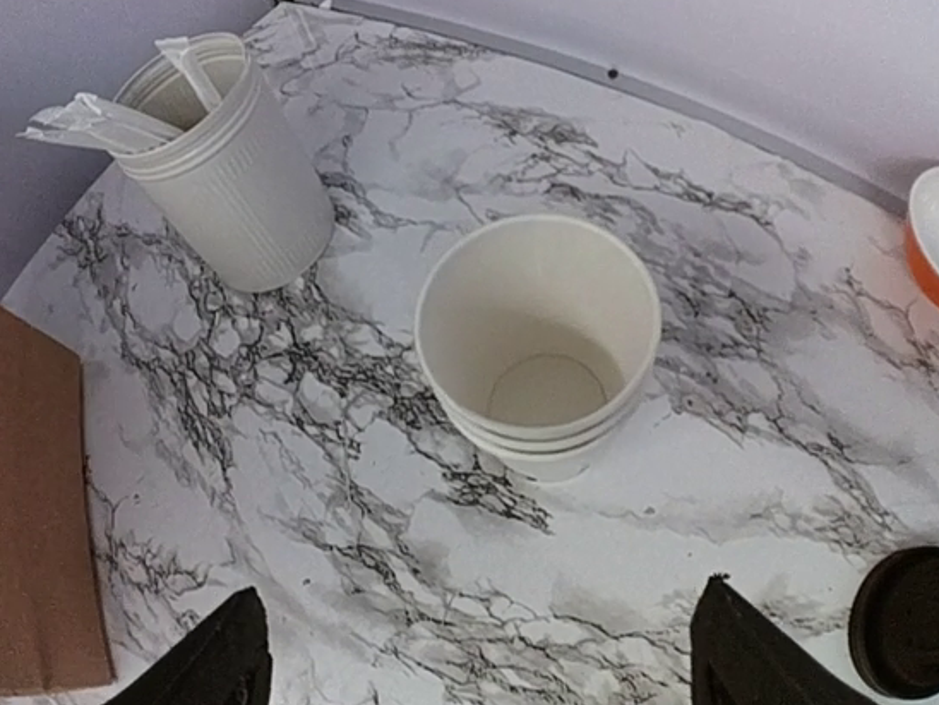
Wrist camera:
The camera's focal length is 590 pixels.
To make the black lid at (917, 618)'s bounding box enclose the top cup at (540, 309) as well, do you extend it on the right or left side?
left

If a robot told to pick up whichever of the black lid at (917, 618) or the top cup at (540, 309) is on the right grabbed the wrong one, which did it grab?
the top cup

